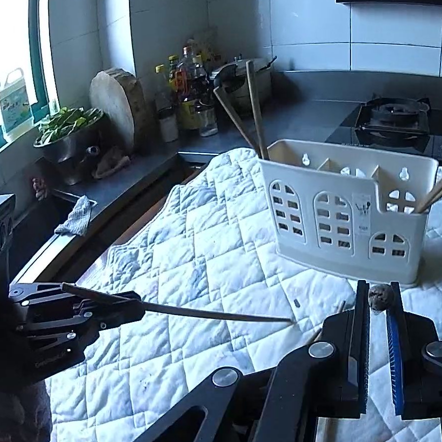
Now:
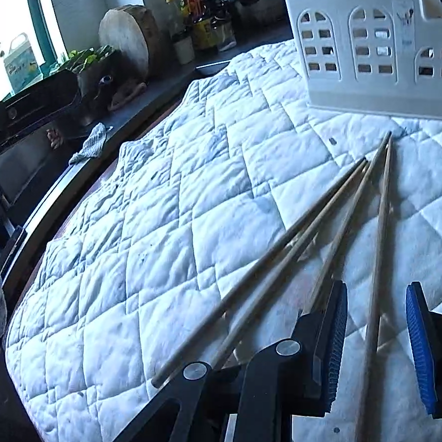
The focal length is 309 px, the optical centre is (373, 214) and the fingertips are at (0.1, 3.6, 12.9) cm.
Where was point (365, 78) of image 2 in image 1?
[326, 247]
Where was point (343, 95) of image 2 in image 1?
[307, 254]
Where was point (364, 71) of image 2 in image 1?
[326, 242]
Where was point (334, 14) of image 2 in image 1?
[301, 192]
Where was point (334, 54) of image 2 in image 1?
[301, 223]
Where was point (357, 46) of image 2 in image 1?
[321, 222]
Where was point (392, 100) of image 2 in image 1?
[349, 266]
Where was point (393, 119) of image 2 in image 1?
[349, 282]
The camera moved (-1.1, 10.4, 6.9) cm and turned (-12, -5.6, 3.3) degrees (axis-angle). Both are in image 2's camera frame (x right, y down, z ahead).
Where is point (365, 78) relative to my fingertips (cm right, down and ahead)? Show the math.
Match in image 1: (326, 247)
Lens distortion: too large to triangulate
Depth ≈ 29.5 cm
Right of the camera ≈ -0.8 cm
Down from the camera ≈ -13.9 cm
From the fingertips = (right, down, depth) − fingertips = (-0.8, -13.9, 29.5) − (0.1, 3.6, 12.9) = (-0.9, -17.5, 16.6) cm
Is that point where the fingertips would close? no
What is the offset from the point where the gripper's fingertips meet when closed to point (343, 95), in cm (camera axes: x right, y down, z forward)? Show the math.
Match in image 1: (307, 254)
Lens distortion: too large to triangulate
Depth ≈ 32.0 cm
Right of the camera ≈ -3.3 cm
Down from the camera ≈ -13.0 cm
From the fingertips = (right, down, depth) − fingertips = (-3.3, -13.0, 32.0) − (0.1, 3.6, 12.9) = (-3.4, -16.6, 19.1) cm
Is that point where the fingertips would close? no
